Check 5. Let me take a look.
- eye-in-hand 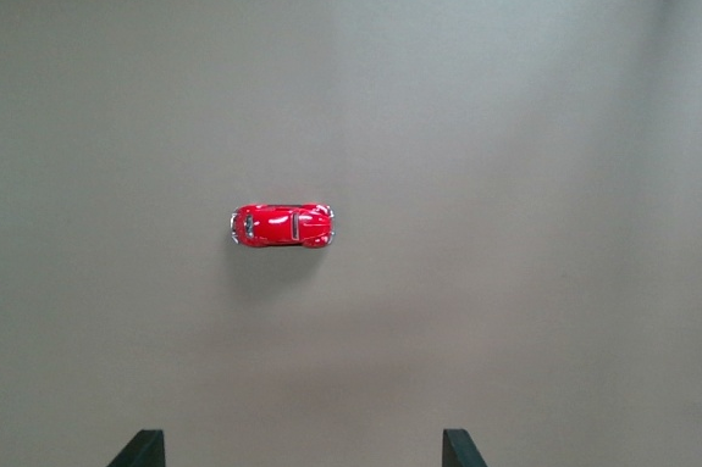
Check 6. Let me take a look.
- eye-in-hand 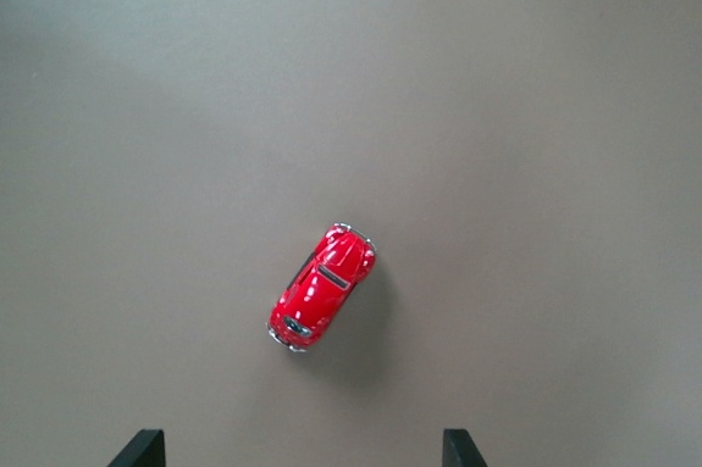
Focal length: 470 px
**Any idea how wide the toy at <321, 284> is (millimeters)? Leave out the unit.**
43

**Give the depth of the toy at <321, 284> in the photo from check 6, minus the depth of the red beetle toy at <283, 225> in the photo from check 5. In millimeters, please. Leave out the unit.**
-129

